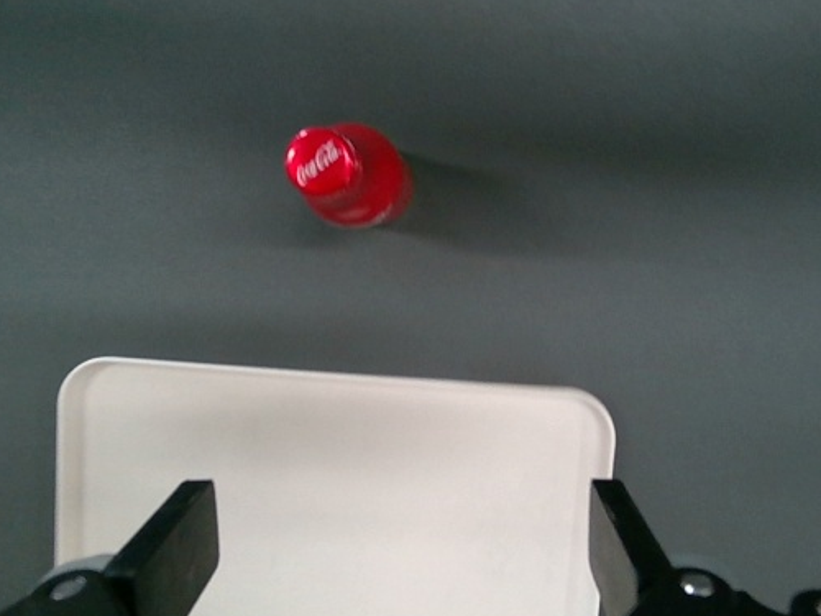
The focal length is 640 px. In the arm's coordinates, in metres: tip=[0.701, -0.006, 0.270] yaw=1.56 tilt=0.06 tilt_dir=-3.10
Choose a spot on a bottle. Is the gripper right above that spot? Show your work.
Bottle: at (347, 170)
Going straight down, the gripper lands at: (425, 324)
Offset right in the image: about -0.024 m
Offset up in the image: about 0.088 m
Image right, in the arm's axes = (cos(yaw), sin(yaw)) = (cos(1.56), sin(1.56)) = (0.011, 1.000)
Image up, in the arm's axes = (-sin(yaw), cos(yaw)) = (-1.000, 0.011)
Move = offset right * image right + offset up * image up = -0.024 * (0.011, 1.000) + 0.088 * (-1.000, 0.011) = (-0.088, -0.023) m
Goal = tip + move = (0.701, -0.006) + (-0.088, -0.023) = (0.613, -0.029) m
Length of the move = sqrt((-0.088)^2 + (-0.023)^2) = 0.091 m
Lined up (within 0.02 m)? 0.091 >= 0.02, so no
